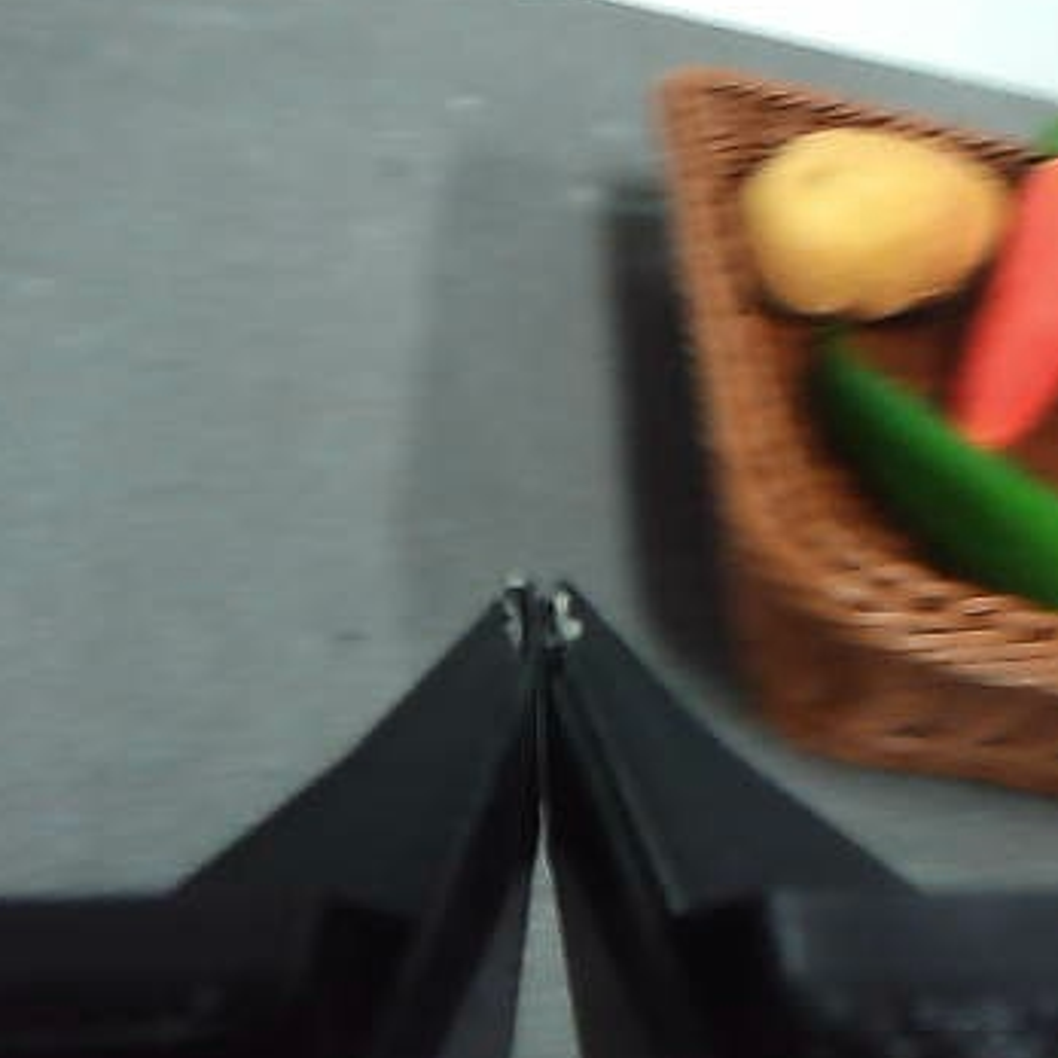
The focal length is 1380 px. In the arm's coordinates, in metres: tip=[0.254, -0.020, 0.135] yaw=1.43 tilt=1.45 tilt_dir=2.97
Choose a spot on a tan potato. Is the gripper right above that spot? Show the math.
Tan potato: pixel (870, 214)
Spot straight below the gripper: below the image
Error right in the image ≈ 0.118 m
Error up in the image ≈ 0.292 m
Image right, in the arm's axes = (cos(yaw), sin(yaw)) = (cos(1.43), sin(1.43)) = (0.140, 0.990)
Image up, in the arm's axes = (-sin(yaw), cos(yaw)) = (-0.990, 0.140)
Move = error right · image right + error up · image up = 0.118 · (0.140, 0.990) + 0.292 · (-0.990, 0.140) = (-0.273, 0.158) m
Target = tip + move = (0.254, -0.020) + (-0.273, 0.158) = (-0.019, 0.138) m
Length of the move = √((-0.273)² + 0.158²) = 0.315 m
Lined up (within 0.02 m)? 0.315 ≥ 0.02, so no
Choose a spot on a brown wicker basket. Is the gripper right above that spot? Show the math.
Brown wicker basket: pixel (916, 626)
Spot straight below the gripper: below the image
Error right in the image ≈ 0.086 m
Error up in the image ≈ 0.094 m
Image right, in the arm's axes = (cos(yaw), sin(yaw)) = (cos(1.43), sin(1.43)) = (0.140, 0.990)
Image up, in the arm's axes = (-sin(yaw), cos(yaw)) = (-0.990, 0.140)
Move = error right · image right + error up · image up = 0.086 · (0.140, 0.990) + 0.094 · (-0.990, 0.140) = (-0.081, 0.098) m
Target = tip + move = (0.254, -0.020) + (-0.081, 0.098) = (0.173, 0.078) m
Length of the move = √((-0.081)² + 0.098²) = 0.127 m
Lined up (within 0.02 m)? 0.127 ≥ 0.02, so no
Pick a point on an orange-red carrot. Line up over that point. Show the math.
Orange-red carrot: pixel (1044, 297)
Spot straight below the gripper: below the image
Error right in the image ≈ 0.177 m
Error up in the image ≈ 0.283 m
Image right, in the arm's axes = (cos(yaw), sin(yaw)) = (cos(1.43), sin(1.43)) = (0.140, 0.990)
Image up, in the arm's axes = (-sin(yaw), cos(yaw)) = (-0.990, 0.140)
Move = error right · image right + error up · image up = 0.177 · (0.140, 0.990) + 0.283 · (-0.990, 0.140) = (-0.255, 0.215) m
Target = tip + move = (0.254, -0.020) + (-0.255, 0.215) = (-0.001, 0.195) m
Length of the move = √((-0.255)² + 0.215²) = 0.334 m
Lined up already (within 0.02 m)? 0.334 ≥ 0.02, so no
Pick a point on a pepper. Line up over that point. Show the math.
Pepper: pixel (1004, 507)
Spot straight below the gripper: below the image
Error right in the image ≈ 0.140 m
Error up in the image ≈ 0.180 m
Image right, in the arm's axes = (cos(yaw), sin(yaw)) = (cos(1.43), sin(1.43)) = (0.140, 0.990)
Image up, in the arm's axes = (-sin(yaw), cos(yaw)) = (-0.990, 0.140)
Move = error right · image right + error up · image up = 0.140 · (0.140, 0.990) + 0.180 · (-0.990, 0.140) = (-0.159, 0.164) m
Target = tip + move = (0.254, -0.020) + (-0.159, 0.164) = (0.095, 0.144) m
Length of the move = √((-0.159)² + 0.164²) = 0.228 m
Lined up already (within 0.02 m)? 0.228 ≥ 0.02, so no
